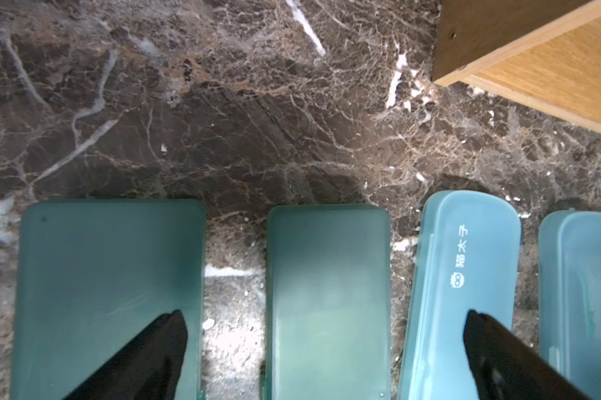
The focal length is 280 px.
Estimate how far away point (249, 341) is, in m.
0.16
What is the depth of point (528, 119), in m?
0.23
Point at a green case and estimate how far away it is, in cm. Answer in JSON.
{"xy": [327, 356], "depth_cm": 14.5}
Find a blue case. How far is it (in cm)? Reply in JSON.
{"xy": [581, 294], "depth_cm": 20.9}
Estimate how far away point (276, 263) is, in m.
0.14
